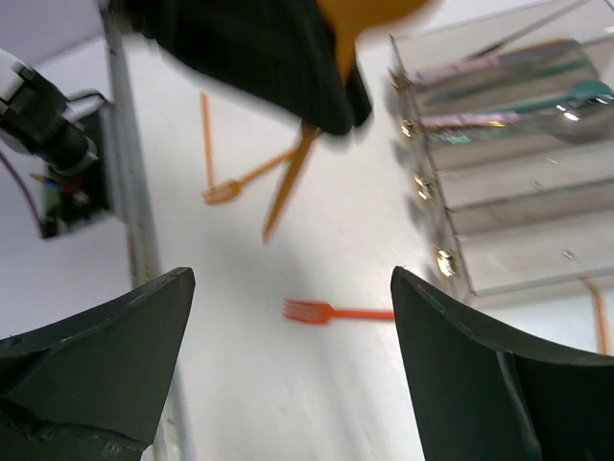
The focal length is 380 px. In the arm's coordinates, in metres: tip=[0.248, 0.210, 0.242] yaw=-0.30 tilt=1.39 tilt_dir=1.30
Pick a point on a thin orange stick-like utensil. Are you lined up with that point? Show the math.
Thin orange stick-like utensil: pixel (318, 312)
Where the gripper would land if lowered straight down: (348, 371)
Offset right in the image ≈ -0.026 m
Offset up in the image ≈ 0.057 m
Image right, in the arm's axes = (cos(yaw), sin(yaw)) = (cos(-0.30), sin(-0.30)) = (0.955, -0.296)
Image up, in the arm's axes = (-sin(yaw), cos(yaw)) = (0.296, 0.955)
Move = offset right * image right + offset up * image up = -0.026 * (0.955, -0.296) + 0.057 * (0.296, 0.955) = (-0.008, 0.062) m
Target = tip + move = (0.248, 0.210) + (-0.008, 0.062) = (0.240, 0.272) m
Length of the move = sqrt((-0.008)^2 + 0.062^2) = 0.063 m
Lined up (within 0.02 m)? 0.063 >= 0.02, so no
